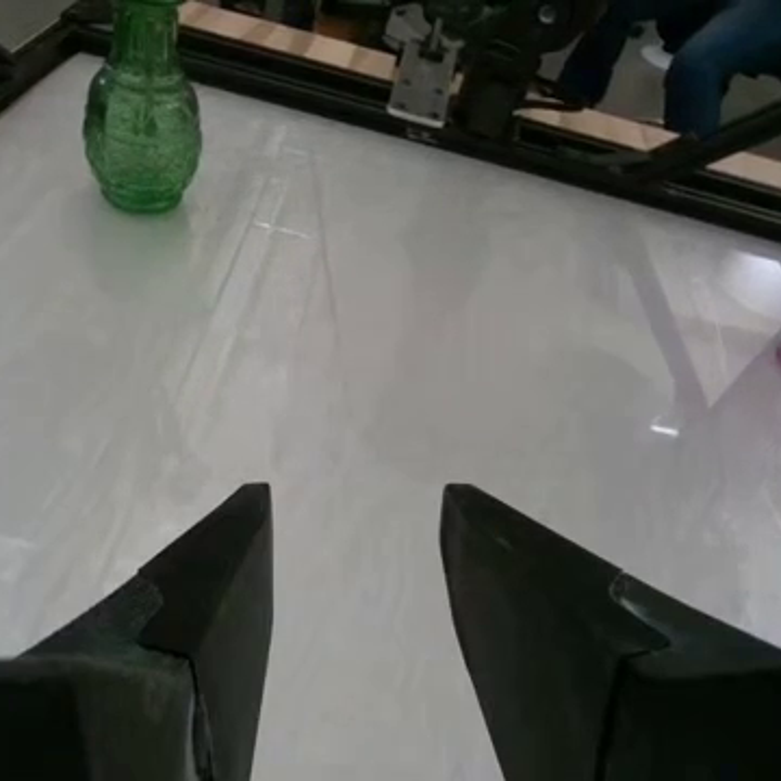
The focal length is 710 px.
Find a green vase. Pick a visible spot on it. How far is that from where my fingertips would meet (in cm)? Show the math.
Where the fingertips would meet: pixel (358, 520), depth ≈ 11.0 cm
Green vase: pixel (144, 107), depth ≈ 41.6 cm
Ahead = object depth - fingertip depth = 41.6 - 11.0 = 30.6 cm
Right of the fingertips ≈ -9.9 cm
Down from the fingertips ≈ -19.2 cm
Straight-line distance = √(ahead² + right² + down²) = √(30.6² + (-9.9)² + (-19.2)²) = 37.5 cm
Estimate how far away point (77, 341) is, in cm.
37.8
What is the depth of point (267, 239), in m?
0.471
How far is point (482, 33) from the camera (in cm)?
55.0
